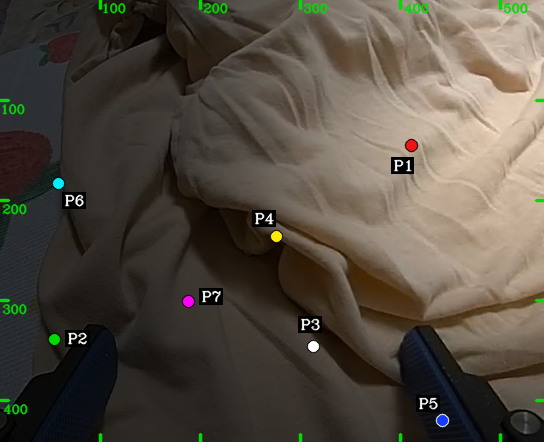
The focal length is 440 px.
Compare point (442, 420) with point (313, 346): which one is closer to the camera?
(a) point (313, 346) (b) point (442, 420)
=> b
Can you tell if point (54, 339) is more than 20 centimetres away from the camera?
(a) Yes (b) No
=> b
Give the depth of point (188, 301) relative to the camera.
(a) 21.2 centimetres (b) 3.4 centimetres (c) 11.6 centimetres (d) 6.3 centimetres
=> c
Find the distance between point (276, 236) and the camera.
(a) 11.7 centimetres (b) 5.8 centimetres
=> a
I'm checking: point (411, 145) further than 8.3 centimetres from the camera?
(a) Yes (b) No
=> a
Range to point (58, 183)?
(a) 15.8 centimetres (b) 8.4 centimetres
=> a
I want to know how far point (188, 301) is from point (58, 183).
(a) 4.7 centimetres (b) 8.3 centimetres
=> b
